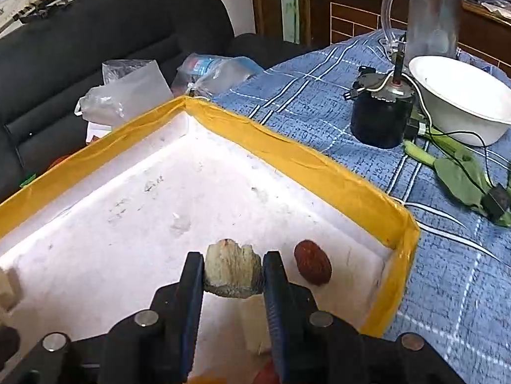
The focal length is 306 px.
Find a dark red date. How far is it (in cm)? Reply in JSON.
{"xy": [312, 260], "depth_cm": 17.5}
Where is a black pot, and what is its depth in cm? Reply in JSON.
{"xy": [380, 118], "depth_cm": 24.3}
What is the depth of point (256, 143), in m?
0.236
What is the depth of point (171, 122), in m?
0.269
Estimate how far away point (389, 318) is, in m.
0.120
